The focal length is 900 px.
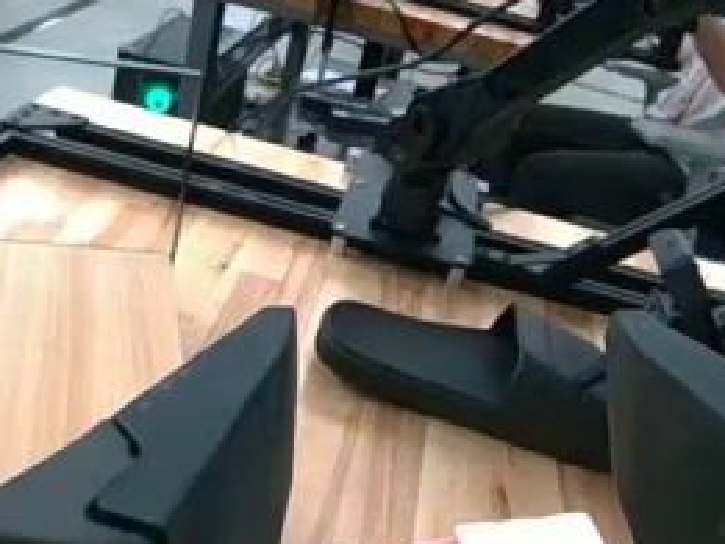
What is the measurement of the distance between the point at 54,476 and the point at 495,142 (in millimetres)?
710

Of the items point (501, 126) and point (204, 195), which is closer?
point (501, 126)

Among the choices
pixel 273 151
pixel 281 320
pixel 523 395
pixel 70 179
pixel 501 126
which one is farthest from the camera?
pixel 273 151

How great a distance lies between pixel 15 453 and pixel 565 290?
1.657ft

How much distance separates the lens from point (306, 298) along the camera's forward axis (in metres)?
0.725

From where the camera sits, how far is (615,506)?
0.585 meters

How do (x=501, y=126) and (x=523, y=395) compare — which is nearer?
(x=523, y=395)

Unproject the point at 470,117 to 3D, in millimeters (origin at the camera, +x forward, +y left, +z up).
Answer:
(738, -90, 128)

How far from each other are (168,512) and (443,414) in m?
0.568

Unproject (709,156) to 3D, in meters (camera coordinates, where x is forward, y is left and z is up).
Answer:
(1.754, -0.688, 0.229)

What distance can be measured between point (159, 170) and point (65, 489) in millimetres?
793

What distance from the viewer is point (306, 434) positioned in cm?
58.2

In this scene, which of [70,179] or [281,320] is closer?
[281,320]

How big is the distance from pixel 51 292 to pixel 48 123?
0.337 meters

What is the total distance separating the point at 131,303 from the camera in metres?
0.593

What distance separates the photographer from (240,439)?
78mm

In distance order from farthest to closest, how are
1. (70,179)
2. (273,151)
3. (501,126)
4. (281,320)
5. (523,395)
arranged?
1. (273,151)
2. (70,179)
3. (501,126)
4. (523,395)
5. (281,320)

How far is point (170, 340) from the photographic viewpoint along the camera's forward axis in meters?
0.570

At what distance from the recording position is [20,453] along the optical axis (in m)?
0.459

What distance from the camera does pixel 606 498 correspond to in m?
0.592

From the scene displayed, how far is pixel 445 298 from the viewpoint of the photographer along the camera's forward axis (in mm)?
774

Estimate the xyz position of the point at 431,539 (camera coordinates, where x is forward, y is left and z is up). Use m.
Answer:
(0.527, -0.040, -0.152)

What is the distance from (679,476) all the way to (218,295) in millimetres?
631
